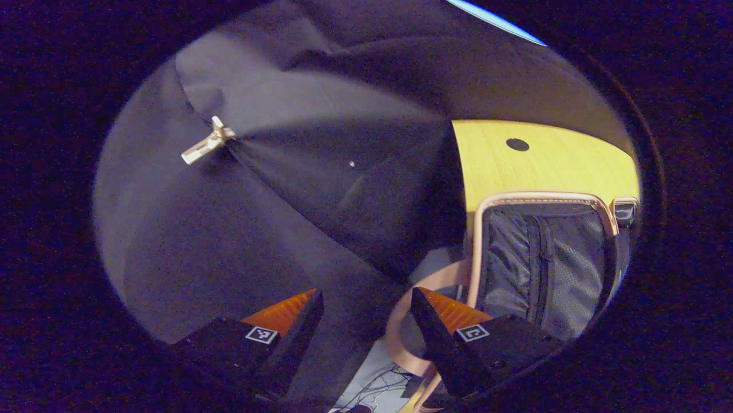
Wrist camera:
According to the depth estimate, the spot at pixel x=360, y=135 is 357mm from the camera.
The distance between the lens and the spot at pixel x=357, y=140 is 361mm.
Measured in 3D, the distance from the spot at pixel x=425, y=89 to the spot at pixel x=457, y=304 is 443mm.
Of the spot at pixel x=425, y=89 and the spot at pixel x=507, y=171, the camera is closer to the spot at pixel x=507, y=171.
